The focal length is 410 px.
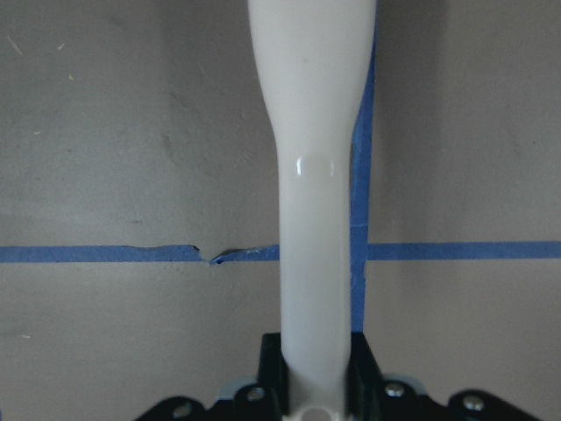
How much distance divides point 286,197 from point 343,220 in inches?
0.77

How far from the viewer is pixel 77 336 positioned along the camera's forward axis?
24.3cm

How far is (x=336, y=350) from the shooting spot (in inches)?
5.15

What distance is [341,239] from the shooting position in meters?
0.129

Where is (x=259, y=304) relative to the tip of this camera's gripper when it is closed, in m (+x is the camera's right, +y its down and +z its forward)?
(-0.025, -0.006, 0.067)

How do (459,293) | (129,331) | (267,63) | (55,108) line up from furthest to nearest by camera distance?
1. (129,331)
2. (459,293)
3. (55,108)
4. (267,63)

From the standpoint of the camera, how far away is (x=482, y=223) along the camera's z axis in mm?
202

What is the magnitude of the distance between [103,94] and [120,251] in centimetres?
8.2

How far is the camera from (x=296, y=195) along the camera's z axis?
128 millimetres

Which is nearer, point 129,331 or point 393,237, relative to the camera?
point 393,237

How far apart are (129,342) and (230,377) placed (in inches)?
2.53

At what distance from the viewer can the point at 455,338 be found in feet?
0.752

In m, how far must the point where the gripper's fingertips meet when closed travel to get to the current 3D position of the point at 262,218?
0.075

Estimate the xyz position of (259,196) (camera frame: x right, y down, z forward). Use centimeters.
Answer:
(-1.1, -0.8, 20.3)

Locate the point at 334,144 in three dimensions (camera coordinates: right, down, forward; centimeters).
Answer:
(1.6, -2.1, 12.6)

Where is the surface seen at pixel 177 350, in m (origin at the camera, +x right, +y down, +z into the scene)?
(-0.062, 0.083, 0.243)

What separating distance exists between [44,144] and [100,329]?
0.364 ft

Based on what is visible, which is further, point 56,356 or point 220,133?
point 56,356

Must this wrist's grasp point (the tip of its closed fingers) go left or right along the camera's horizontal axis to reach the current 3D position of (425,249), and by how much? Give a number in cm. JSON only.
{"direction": "right", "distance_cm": 6.2}

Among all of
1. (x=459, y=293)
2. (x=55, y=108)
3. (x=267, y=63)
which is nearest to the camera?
(x=267, y=63)

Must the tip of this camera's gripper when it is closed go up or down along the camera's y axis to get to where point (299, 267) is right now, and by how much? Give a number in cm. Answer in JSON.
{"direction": "up", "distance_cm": 4.0}

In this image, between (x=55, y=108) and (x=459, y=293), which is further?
(x=459, y=293)

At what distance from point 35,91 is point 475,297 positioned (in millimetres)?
243

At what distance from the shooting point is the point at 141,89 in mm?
186

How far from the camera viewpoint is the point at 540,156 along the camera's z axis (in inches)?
7.39

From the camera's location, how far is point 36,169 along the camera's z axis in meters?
0.204

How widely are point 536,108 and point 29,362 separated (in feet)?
1.029
